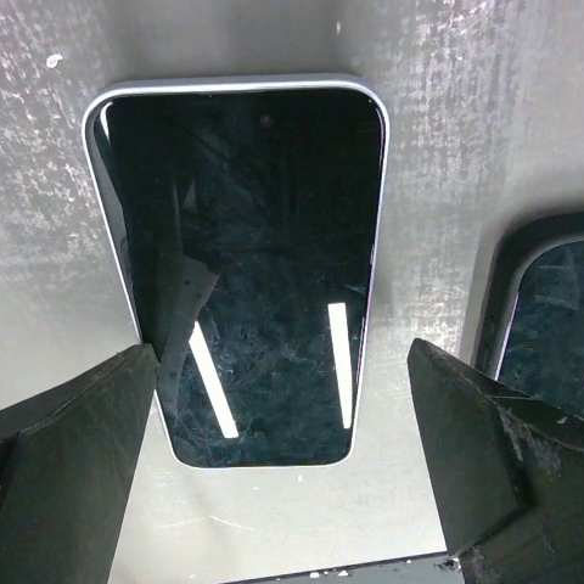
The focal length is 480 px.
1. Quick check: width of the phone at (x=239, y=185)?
About 6.9 cm
